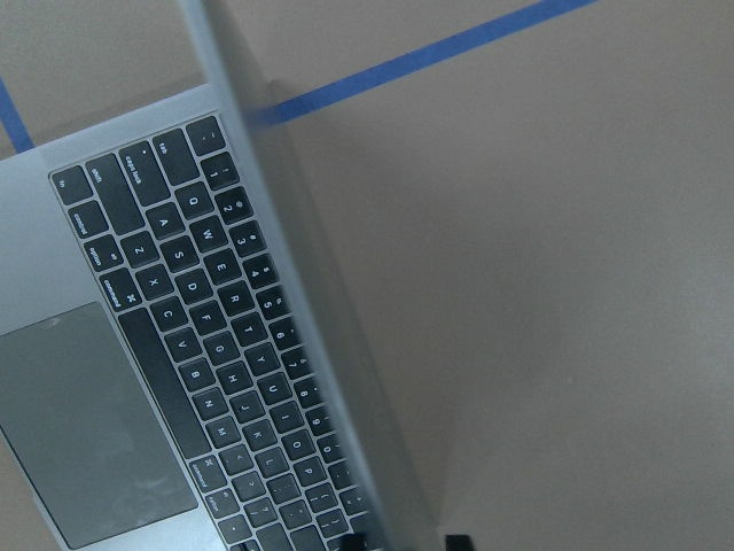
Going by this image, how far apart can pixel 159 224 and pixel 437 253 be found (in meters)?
0.152

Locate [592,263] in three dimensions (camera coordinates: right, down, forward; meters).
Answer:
(0.133, -0.009, 0.314)

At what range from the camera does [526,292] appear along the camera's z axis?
0.316 m

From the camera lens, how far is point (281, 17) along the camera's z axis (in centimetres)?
27.9

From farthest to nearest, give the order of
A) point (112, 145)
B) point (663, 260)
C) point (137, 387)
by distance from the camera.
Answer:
1. point (663, 260)
2. point (137, 387)
3. point (112, 145)

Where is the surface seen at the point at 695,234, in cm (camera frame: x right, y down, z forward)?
(19.4, -2.5, 31.3)

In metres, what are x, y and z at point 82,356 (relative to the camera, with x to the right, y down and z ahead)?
(-0.154, 0.043, 0.288)

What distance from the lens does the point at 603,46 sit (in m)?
0.289

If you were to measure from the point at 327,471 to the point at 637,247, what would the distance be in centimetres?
22.3

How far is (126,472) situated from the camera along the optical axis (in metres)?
0.302

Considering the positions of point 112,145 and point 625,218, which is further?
point 625,218

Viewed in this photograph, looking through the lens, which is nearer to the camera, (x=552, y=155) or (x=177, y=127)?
(x=177, y=127)

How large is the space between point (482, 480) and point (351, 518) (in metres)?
0.088

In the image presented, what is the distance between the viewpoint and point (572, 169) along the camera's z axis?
11.89 inches

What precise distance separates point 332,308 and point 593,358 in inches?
6.95

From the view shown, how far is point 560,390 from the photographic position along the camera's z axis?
330 millimetres

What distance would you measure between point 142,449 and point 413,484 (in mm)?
164

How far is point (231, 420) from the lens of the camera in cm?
29.7

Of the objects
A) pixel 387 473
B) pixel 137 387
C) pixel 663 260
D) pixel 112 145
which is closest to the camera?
pixel 387 473

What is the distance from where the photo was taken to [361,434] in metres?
0.220

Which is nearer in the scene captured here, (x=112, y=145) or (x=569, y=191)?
(x=112, y=145)

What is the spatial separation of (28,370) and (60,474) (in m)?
0.064

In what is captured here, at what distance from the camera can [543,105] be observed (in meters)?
0.294
